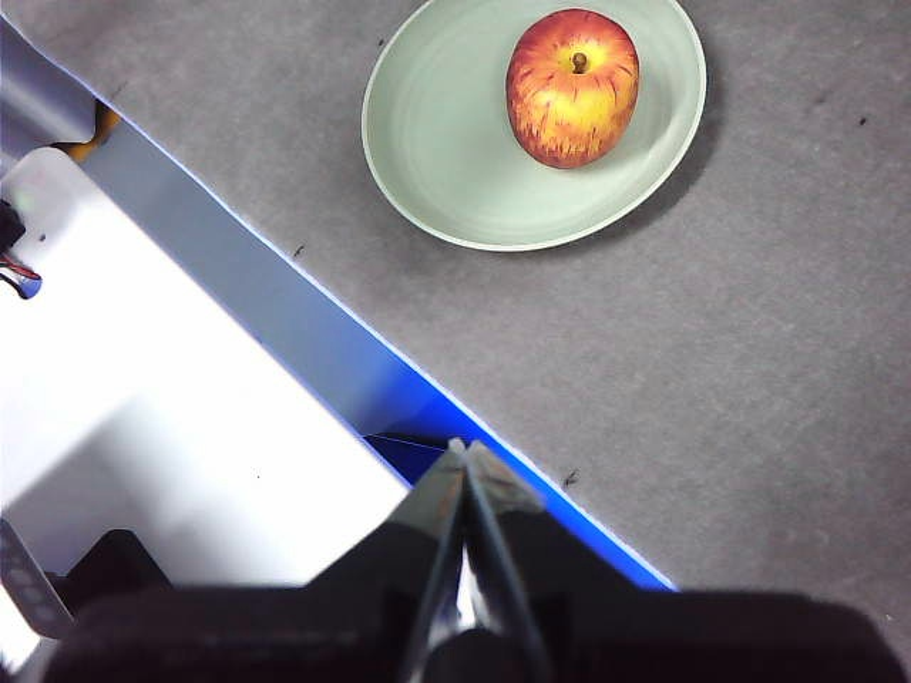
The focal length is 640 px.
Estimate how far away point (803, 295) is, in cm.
32.8
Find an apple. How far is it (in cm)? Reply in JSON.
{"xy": [574, 64], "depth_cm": 32.5}
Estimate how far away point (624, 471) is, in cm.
32.4
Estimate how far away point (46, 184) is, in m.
0.48
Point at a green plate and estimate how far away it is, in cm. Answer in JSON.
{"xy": [447, 162], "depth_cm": 40.3}
